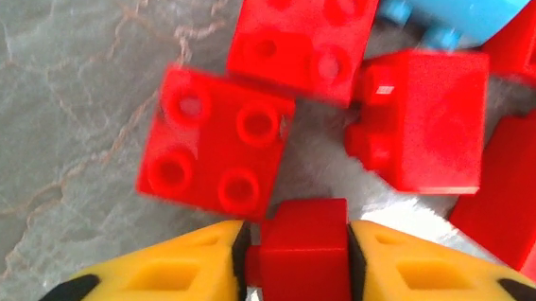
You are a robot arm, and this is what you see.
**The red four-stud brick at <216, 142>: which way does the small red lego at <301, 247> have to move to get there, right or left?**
left

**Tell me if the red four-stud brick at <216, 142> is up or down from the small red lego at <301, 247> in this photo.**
up

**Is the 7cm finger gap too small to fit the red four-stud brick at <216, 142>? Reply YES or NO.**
NO

